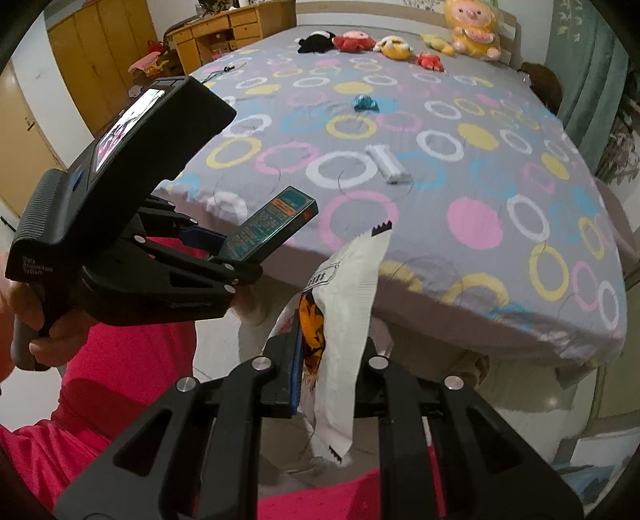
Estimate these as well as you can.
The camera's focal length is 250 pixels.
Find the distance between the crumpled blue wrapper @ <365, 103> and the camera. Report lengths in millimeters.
480 mm

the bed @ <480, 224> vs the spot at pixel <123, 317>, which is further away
The bed @ <480, 224>

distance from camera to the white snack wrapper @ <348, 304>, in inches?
3.1 in

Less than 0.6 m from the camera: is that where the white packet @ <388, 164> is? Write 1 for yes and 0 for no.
1

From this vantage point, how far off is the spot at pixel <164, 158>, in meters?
0.072 m

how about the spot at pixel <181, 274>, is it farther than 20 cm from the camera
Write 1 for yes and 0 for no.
0

